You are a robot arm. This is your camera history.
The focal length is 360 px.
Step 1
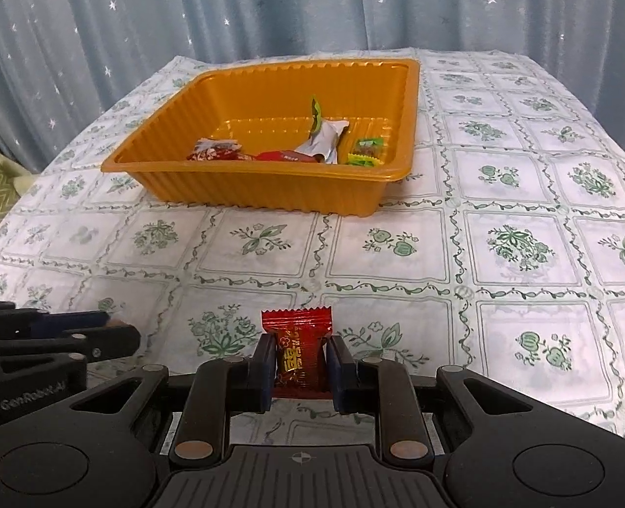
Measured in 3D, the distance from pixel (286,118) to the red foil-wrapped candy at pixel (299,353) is 35 cm.
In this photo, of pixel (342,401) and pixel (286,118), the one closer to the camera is pixel (342,401).
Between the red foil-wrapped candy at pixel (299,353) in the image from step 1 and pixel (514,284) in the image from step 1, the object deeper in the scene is pixel (514,284) in the image from step 1.
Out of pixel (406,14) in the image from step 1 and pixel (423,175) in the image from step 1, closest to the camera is pixel (423,175) in the image from step 1.
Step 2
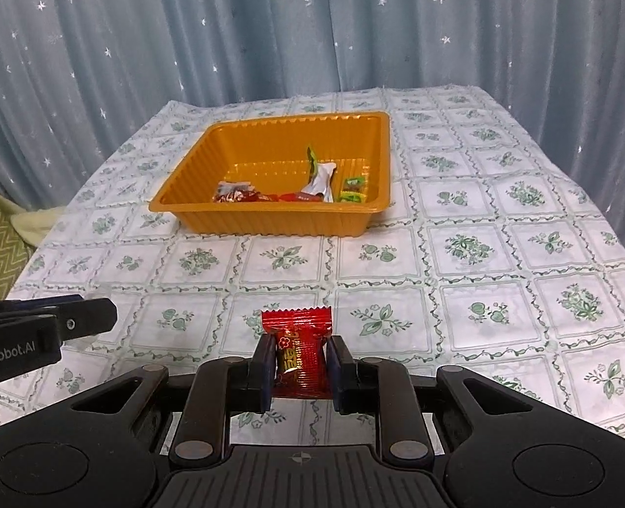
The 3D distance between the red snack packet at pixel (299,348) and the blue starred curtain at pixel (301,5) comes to 76 cm.
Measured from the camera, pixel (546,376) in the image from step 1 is 17 cm away.
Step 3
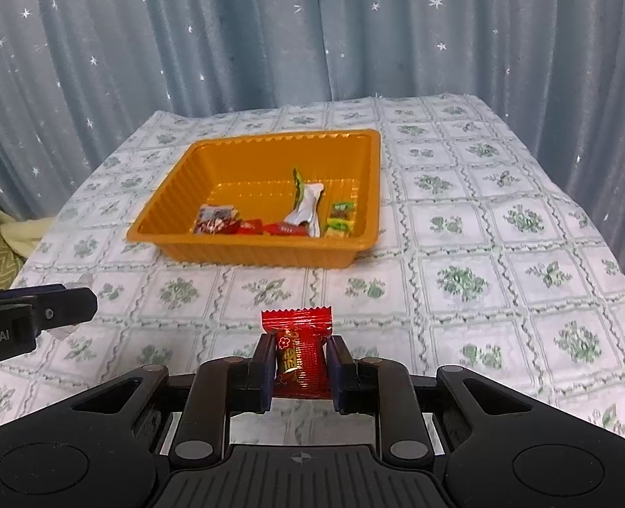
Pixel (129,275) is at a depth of 42 cm.
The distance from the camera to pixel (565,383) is 24 cm.
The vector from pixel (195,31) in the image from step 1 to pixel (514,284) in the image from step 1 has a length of 81 cm.
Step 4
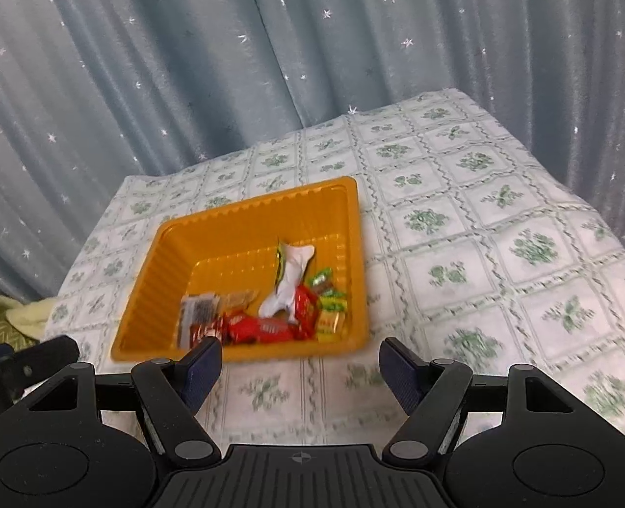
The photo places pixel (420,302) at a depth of 35 cm.
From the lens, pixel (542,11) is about 55 cm away.
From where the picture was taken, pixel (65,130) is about 70 cm away.
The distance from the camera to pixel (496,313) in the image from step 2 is 30 cm.
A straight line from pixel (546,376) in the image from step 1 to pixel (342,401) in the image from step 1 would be 15 cm long.
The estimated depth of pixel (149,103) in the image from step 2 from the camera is 86 cm.
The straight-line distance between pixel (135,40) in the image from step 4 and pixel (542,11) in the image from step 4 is 87 cm.
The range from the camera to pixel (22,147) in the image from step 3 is 89 cm.
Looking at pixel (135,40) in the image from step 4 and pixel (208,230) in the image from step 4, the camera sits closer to pixel (208,230) in the image from step 4.
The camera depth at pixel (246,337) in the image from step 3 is 34 cm.
